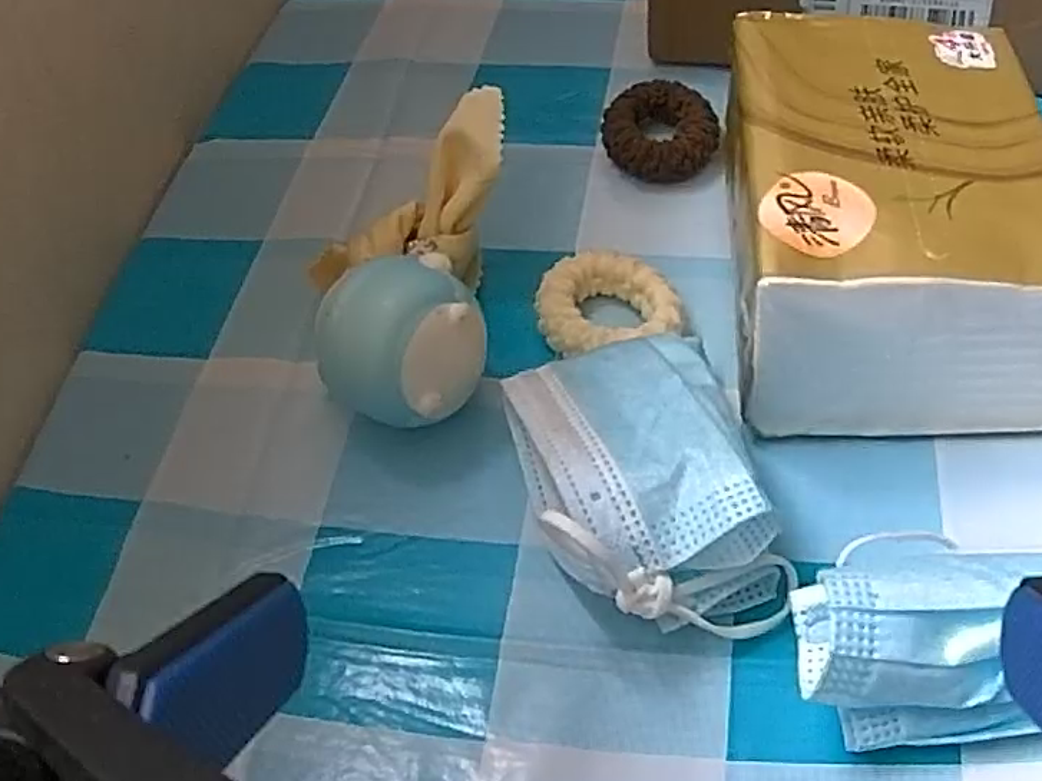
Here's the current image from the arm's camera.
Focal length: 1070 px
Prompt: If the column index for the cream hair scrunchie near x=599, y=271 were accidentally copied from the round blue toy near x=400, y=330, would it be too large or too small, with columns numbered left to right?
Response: Too small.

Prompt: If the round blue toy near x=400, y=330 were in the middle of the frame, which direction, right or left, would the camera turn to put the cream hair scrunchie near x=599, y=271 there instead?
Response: Right.

